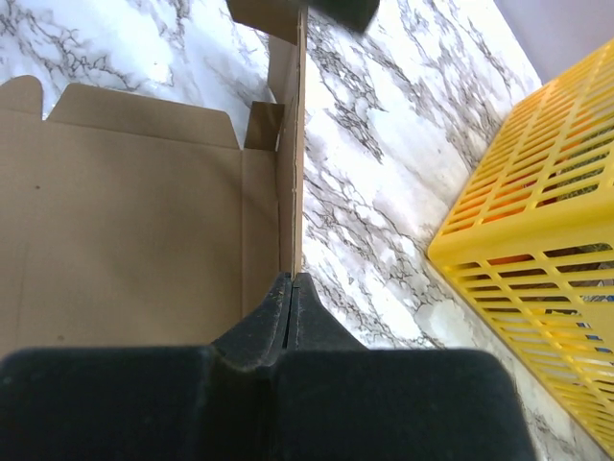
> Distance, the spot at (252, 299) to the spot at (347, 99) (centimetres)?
Around 20.6 centimetres, point to point.
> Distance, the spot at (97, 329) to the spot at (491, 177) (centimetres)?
Around 33.8 centimetres, point to point.
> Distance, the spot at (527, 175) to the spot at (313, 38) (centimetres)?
Around 22.3 centimetres, point to point.
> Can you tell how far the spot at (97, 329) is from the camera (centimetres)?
Somewhere near 22.7 centimetres.
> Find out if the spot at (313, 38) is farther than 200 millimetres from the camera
yes
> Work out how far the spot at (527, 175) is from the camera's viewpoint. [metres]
Looks like 0.299 metres.
